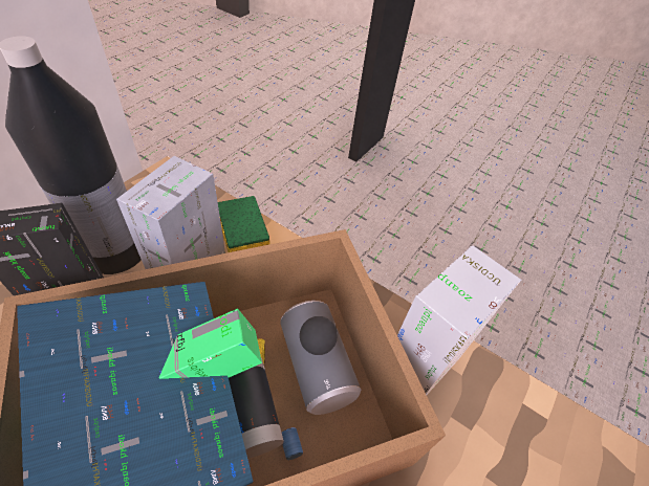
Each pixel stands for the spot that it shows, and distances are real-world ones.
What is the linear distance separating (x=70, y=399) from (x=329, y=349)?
0.791 feet

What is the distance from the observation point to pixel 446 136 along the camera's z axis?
2.211 meters

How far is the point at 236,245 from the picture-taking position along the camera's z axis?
1.968 feet

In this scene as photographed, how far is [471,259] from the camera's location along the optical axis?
42.5 centimetres

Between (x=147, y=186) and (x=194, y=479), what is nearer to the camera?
(x=194, y=479)

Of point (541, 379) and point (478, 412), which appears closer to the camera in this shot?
point (478, 412)

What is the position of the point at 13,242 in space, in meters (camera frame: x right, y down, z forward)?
(-0.313, 0.000, 0.415)

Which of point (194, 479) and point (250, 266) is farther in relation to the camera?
point (250, 266)

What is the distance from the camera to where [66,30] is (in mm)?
636

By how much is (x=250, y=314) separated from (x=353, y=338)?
0.479 ft

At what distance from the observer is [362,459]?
35.9cm

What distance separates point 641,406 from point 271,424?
1.460 m

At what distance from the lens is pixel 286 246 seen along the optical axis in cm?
50.3

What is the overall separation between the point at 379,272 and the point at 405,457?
1.201m

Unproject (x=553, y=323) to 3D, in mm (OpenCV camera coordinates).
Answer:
(833, 293, 1511)

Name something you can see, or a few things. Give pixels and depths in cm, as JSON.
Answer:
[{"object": "cylinder", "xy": [291, 444], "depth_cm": 45.2}, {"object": "box", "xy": [122, 399], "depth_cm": 33.9}, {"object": "bottle", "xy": [67, 153], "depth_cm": 43.8}]

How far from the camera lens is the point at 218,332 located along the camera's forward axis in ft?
1.225

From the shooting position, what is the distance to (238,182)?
72.55 inches
